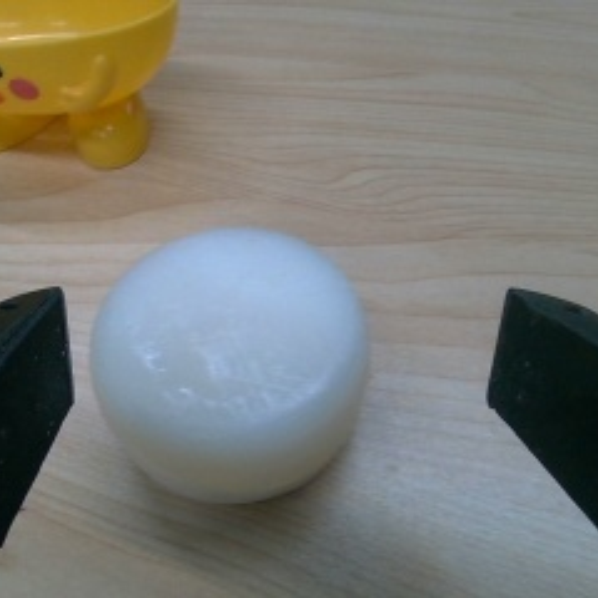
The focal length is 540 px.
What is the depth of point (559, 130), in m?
0.21
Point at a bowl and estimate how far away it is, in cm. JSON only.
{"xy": [21, 63], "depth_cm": 17.6}
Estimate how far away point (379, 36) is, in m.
0.27
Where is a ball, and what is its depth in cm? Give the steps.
Position in the image: (230, 362)
Opposite edges: (90, 366), (367, 366)
Size in the image = 367 - 90 = 277 px
True size ≈ 6.3 cm
Depth = focal length · true size / size in the image = 540 · 6.3 / 277 = 12.3 cm
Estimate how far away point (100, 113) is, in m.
0.21
